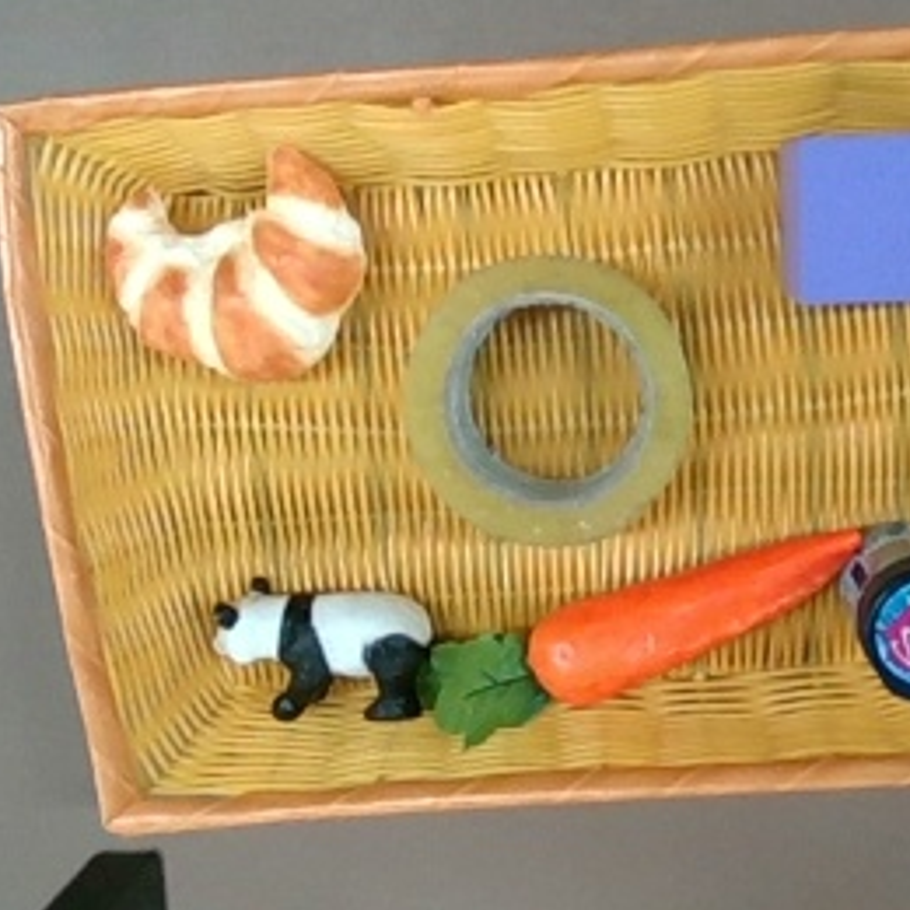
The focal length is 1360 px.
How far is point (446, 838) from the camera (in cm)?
59.6
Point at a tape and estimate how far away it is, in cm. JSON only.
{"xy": [519, 505], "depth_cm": 52.1}
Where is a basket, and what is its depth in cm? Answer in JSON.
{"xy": [194, 481], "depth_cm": 57.0}
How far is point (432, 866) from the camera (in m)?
0.597
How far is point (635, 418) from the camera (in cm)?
56.6
